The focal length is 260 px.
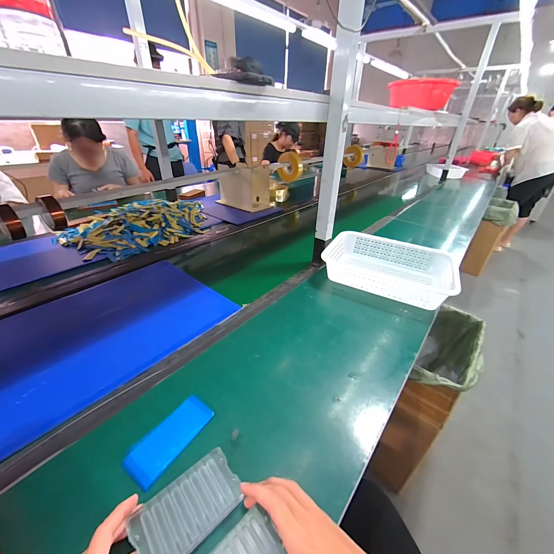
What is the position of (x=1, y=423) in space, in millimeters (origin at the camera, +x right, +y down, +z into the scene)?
(-426, 227, 397)

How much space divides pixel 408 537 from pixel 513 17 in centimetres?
245.2

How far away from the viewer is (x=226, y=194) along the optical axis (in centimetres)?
140.6

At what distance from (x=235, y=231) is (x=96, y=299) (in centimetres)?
62.8

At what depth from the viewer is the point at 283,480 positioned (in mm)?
327

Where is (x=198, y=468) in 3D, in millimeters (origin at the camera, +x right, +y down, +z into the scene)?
(-104, 254, 340)

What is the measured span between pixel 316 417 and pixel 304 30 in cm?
250.3

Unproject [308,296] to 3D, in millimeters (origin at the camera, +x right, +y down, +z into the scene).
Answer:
(88, 54, 712)

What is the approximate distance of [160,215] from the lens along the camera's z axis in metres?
1.084

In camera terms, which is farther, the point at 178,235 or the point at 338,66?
the point at 178,235

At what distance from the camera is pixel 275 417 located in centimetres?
42.5

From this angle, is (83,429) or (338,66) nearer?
(83,429)

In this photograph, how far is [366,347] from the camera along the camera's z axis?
0.568 metres

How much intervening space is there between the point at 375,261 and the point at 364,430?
61.5 cm

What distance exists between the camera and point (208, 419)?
1.358ft

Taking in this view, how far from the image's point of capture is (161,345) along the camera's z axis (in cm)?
55.9

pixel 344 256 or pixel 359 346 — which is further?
pixel 344 256

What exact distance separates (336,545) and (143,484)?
0.807ft

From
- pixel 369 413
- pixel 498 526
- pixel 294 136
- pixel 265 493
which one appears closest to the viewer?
pixel 265 493

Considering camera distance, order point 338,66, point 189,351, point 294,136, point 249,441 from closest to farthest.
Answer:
point 249,441, point 189,351, point 338,66, point 294,136

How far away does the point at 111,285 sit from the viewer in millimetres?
726

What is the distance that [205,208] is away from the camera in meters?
1.358

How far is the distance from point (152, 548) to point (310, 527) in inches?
6.70
